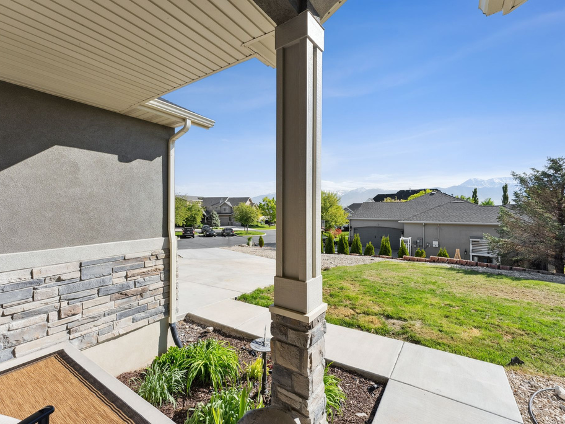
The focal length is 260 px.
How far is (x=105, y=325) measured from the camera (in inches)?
113

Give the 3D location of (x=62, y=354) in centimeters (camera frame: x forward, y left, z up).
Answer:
(243, 208, -135)

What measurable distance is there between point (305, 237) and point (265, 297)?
13.4 ft

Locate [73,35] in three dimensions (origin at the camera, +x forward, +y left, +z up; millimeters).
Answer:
(1707, 1389, 1171)

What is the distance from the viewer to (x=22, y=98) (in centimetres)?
235

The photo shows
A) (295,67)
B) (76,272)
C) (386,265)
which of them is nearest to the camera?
(295,67)

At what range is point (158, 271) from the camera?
337 cm

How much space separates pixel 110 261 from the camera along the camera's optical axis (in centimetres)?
292

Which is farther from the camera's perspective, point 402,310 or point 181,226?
point 181,226

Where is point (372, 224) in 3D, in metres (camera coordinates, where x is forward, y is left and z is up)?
(16.25, -5.57, -0.79)

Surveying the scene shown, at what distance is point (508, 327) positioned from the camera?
4046 millimetres

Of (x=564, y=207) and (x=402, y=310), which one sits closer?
(x=402, y=310)

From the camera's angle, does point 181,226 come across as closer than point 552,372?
No

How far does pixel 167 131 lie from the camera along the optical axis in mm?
3498

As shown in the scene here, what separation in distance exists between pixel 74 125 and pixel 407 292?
21.1 feet

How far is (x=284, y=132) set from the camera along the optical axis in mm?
1695

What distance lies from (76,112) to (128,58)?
1.21 m

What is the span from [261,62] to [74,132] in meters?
2.11

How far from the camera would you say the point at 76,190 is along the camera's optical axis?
2.71 meters

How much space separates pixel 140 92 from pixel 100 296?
2221 millimetres

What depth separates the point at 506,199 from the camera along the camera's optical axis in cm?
2498

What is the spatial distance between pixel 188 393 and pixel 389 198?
134ft

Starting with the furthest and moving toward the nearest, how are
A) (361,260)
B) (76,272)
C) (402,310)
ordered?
(361,260), (402,310), (76,272)
